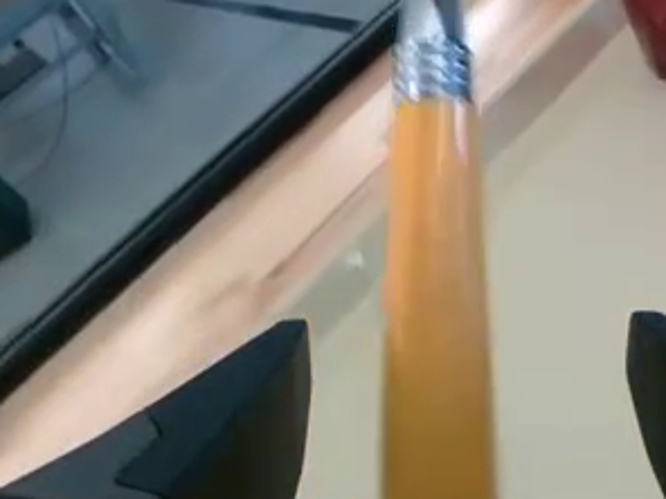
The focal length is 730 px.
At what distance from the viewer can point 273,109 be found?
0.522 meters

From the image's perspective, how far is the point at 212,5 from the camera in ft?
11.712

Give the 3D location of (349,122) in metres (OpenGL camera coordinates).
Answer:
(0.012, 0.086, -0.493)

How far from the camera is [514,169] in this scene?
0.379 meters

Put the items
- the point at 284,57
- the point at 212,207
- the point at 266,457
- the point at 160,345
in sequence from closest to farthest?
the point at 266,457, the point at 160,345, the point at 212,207, the point at 284,57

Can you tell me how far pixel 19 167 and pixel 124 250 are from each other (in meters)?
3.055

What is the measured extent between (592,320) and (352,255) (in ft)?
0.409

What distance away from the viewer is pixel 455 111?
0.108 meters

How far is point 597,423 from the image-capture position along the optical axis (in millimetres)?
266

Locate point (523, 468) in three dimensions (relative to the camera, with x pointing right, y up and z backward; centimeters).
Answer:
(7.1, -8.2, -27.0)

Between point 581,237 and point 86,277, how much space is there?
1.027 ft

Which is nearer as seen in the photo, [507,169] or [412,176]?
[412,176]

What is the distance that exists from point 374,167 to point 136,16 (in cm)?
386.9

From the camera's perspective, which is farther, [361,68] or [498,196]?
[361,68]

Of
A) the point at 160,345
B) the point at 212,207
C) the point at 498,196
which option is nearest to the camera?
the point at 498,196

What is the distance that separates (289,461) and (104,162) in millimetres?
2946

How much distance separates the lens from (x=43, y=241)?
2669 mm

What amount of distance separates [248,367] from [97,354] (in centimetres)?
39.1

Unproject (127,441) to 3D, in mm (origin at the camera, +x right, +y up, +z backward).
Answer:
(-19, -18, -70)

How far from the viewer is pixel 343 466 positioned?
12.20 inches

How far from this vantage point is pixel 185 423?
0.073m

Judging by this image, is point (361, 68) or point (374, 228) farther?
point (361, 68)

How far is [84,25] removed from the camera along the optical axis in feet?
11.313
